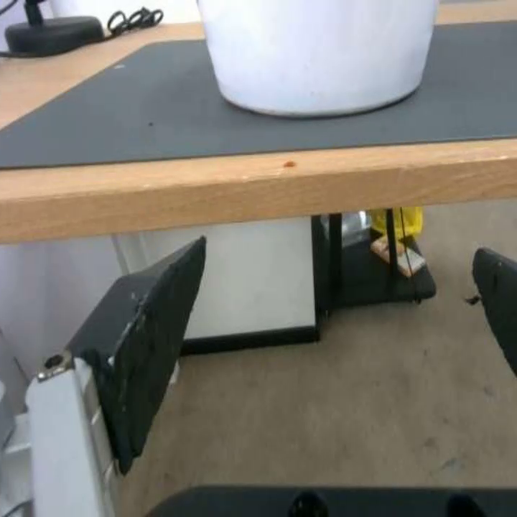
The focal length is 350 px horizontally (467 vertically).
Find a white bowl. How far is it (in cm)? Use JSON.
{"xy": [294, 58], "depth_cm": 24.2}
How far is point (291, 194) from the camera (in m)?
0.217
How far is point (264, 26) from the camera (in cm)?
23.5
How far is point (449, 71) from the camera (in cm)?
34.6
